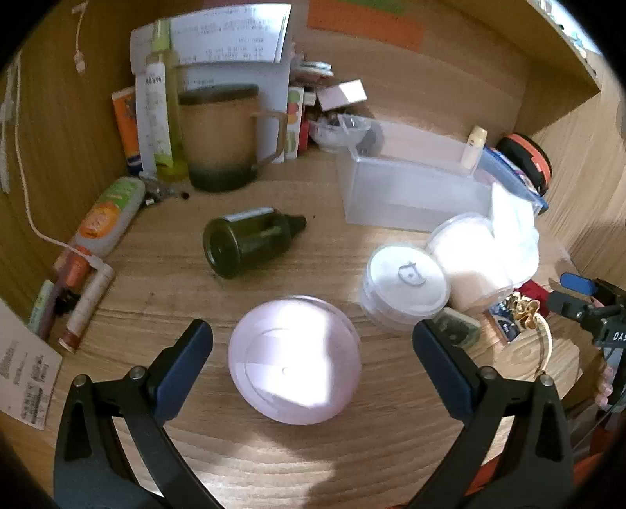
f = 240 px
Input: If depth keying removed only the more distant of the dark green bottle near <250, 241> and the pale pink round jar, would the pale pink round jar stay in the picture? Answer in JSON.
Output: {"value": "yes"}
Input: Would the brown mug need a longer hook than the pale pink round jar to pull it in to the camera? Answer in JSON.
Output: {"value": "yes"}
